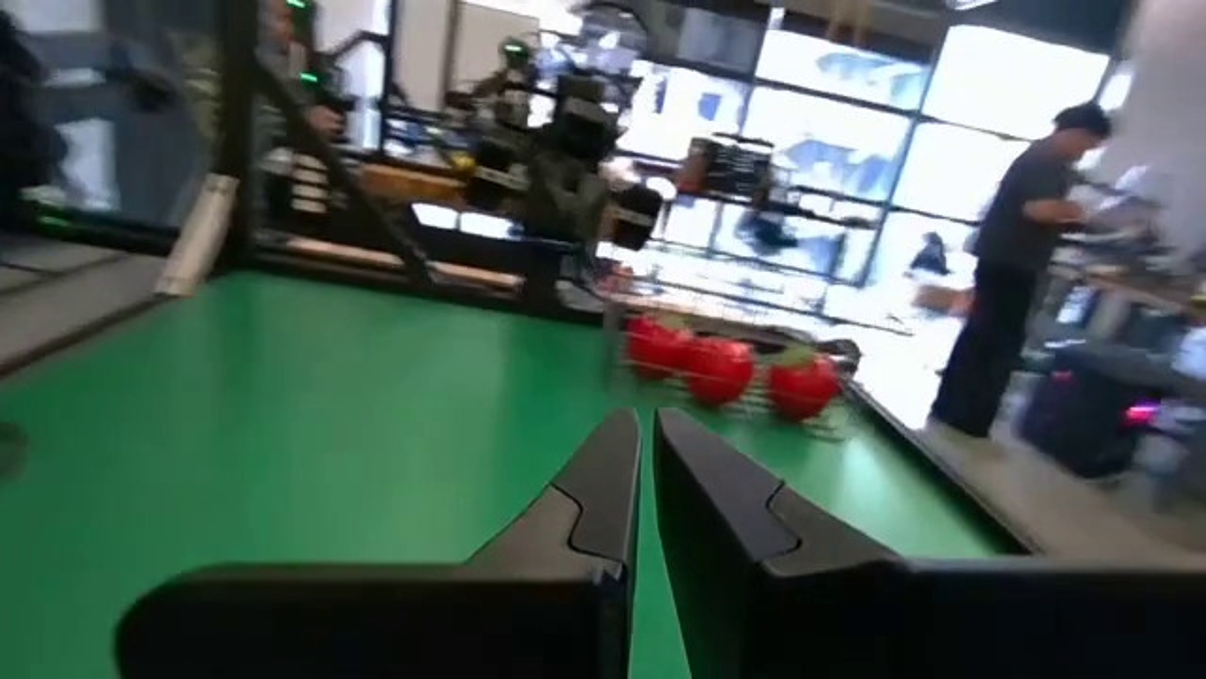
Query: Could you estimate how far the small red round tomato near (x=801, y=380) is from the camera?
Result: Approximately 0.602 metres
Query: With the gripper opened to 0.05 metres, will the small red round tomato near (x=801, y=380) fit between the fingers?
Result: No
